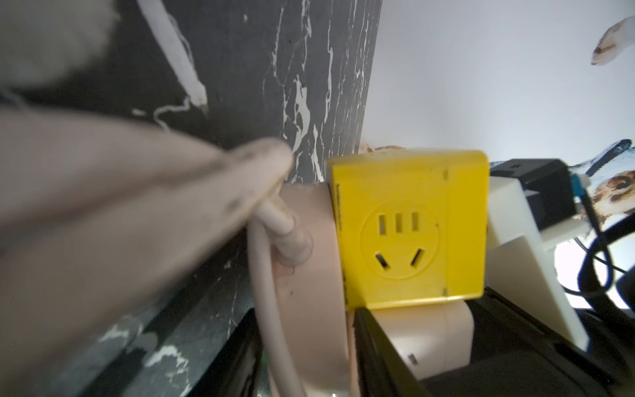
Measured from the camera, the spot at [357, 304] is eight centimetres away.
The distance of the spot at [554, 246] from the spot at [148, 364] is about seventeen centimetres.
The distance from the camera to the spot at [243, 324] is eight centimetres.
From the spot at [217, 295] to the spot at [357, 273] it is six centimetres.
